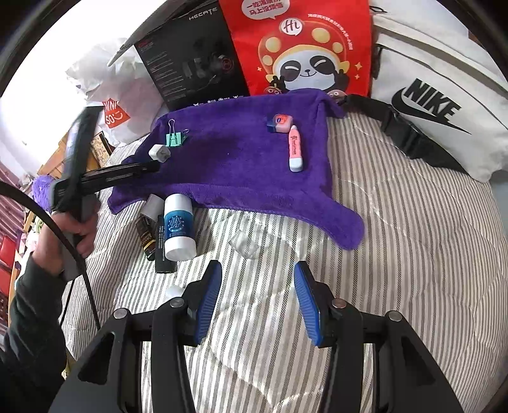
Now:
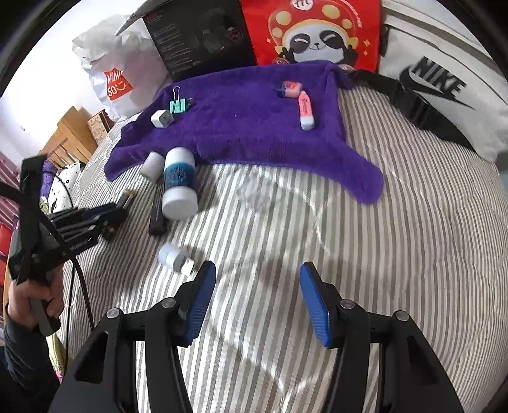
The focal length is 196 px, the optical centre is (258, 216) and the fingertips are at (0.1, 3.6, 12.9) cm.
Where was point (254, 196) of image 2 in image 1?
[246, 242]
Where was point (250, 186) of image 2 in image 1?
[242, 233]
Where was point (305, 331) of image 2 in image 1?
[288, 359]
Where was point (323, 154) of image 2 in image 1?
[307, 207]
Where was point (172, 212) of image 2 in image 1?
[174, 257]
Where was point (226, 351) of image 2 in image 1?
[224, 373]
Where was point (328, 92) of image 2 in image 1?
[316, 132]
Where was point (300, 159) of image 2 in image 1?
[286, 209]
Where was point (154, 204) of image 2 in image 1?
[157, 244]
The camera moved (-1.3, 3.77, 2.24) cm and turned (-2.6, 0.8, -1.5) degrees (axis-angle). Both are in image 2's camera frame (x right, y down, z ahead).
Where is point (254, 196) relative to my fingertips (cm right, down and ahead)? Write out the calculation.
In image 1: (246, 242)
Lens distortion: small
Without the rotation = (246, 242) rotated by (2.6, -0.8, 1.5) degrees = (243, 233)
Disparity in y = 233 - 196 = 37 px
Pixels from centre = 233 - 216 = 17 px
Depth = (focal length × move down - pixels from centre × move ahead) / disparity = (196 × 3.77 - 17 × 2.24) / 37 = (738.92 - 38.08) / 37 = 700.84 / 37 = 18.9 cm
Right of the camera = (x - centre x) × depth / focal length = (254 - 258) × 18.9 / 196 = -0.4 cm
Down from the camera = (y - centre y) × depth / focal length = (196 - 216) × 18.9 / 196 = -1.9 cm
Offset = (right, down, depth) - fingertips = (-0.4, -1.9, 18.9) - (0.1, 3.6, 12.9) = (-0.5, -5.5, 6.0) cm
Between the fingers? no
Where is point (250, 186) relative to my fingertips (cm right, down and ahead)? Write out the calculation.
In image 1: (242, 233)
Lens distortion: small
Without the rotation = (242, 233) rotated by (2.6, -0.8, 1.5) degrees = (239, 224)
Disparity in y = 224 - 186 = 38 px
Pixels from centre = 224 - 216 = 8 px
Depth = (focal length × move down - pixels from centre × move ahead) / disparity = (196 × 3.77 - 8 × 2.24) / 38 = (738.92 - 17.92) / 38 = 721 / 38 = 19.0 cm
Right of the camera = (x - centre x) × depth / focal length = (250 - 258) × 19.0 / 196 = -0.8 cm
Down from the camera = (y - centre y) × depth / focal length = (186 - 216) × 19.0 / 196 = -2.9 cm
Offset = (right, down, depth) - fingertips = (-0.8, -2.9, 19.0) - (0.1, 3.6, 12.9) = (-0.9, -6.5, 6.1) cm
Between the fingers? no
